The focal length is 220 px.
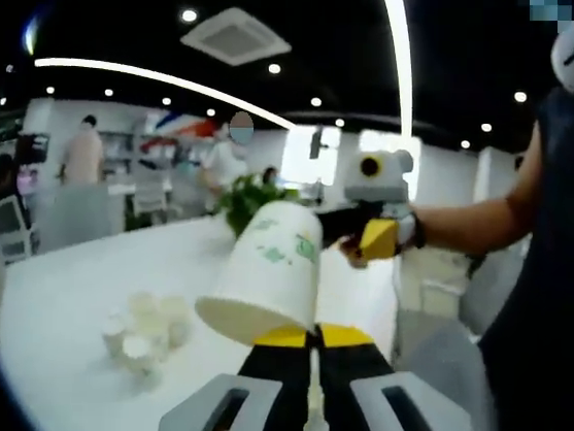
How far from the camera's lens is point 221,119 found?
5841 millimetres

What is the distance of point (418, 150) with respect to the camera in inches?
174.89

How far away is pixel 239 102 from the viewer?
4169 millimetres

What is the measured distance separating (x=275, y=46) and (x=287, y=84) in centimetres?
213.9

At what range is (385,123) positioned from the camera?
15.857ft

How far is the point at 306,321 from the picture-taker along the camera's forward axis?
0.297ft

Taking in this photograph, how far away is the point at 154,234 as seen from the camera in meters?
0.94

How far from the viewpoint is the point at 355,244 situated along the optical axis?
0.846 ft

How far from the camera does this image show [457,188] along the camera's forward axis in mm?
3993

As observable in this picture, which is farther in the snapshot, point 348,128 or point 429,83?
point 348,128

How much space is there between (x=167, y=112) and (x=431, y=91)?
5.69 metres

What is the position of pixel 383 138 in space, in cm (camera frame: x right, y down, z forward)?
(238.3, -197.1, 490.4)

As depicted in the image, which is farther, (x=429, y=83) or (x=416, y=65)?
(x=429, y=83)

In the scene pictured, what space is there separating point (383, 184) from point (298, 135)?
6150 mm

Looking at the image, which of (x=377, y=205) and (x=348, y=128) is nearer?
(x=377, y=205)

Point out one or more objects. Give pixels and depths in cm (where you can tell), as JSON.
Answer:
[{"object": "white counter", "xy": [80, 285]}, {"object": "paper cup", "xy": [263, 278], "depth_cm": 9.7}]

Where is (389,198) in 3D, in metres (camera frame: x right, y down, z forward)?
(0.112, -0.020, 0.223)

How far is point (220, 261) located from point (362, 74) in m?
3.52
